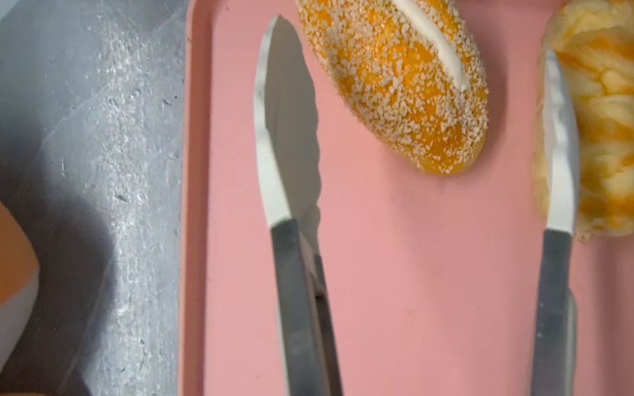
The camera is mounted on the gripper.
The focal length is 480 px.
Seen from the camera, of the sesame roll located at (392, 54) and point (434, 229) the further one is point (434, 229).
Measured from the camera, the striped pastry located at (613, 106) is 0.202 m away.
The z-distance from the camera to point (589, 353) is 0.236 m.
The camera sees point (262, 295) at a depth of 0.252 m.
Comparing how far point (92, 75) and point (427, 63) are from the camera, the nearer is point (427, 63).
The distance from point (187, 292) to point (262, 295) is 0.034 m.
The distance separating the sesame roll located at (392, 54) and point (589, 353) is roughly 0.180 m.
Point (228, 371) lies at roughly 0.250 m from the camera.
